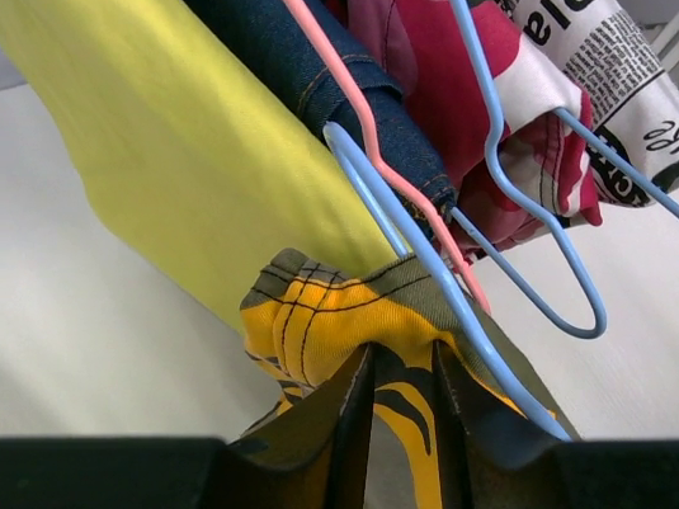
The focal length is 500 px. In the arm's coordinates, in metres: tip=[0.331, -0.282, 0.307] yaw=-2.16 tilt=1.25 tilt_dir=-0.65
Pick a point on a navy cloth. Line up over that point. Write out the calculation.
Navy cloth: pixel (248, 15)
Spot straight below the gripper: (400, 351)
Offset right in the image ≈ -0.061 m
Offset up in the image ≈ 0.143 m
Image right, in the arm's axes = (cos(yaw), sin(yaw)) = (cos(-2.16), sin(-2.16)) = (-0.556, -0.831)
Image up, in the arm's axes = (-sin(yaw), cos(yaw)) = (0.831, -0.556)
Move = offset right * image right + offset up * image up = -0.061 * (-0.556, -0.831) + 0.143 * (0.831, -0.556) = (0.153, -0.029) m
Target = tip + move = (0.331, -0.282) + (0.153, -0.029) = (0.484, -0.311) m
Length of the move = sqrt(0.153^2 + (-0.029)^2) = 0.156 m
Already lined up (within 0.02 m)? 0.156 >= 0.02, so no
